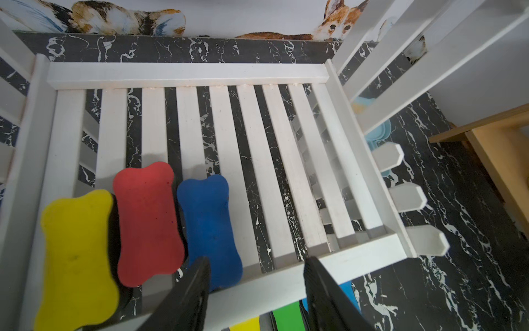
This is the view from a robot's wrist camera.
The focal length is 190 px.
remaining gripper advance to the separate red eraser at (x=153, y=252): 1.5 cm
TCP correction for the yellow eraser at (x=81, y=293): Left: 9.6 cm, down: 1.7 cm
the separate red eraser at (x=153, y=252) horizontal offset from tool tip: Left: 6.4 cm
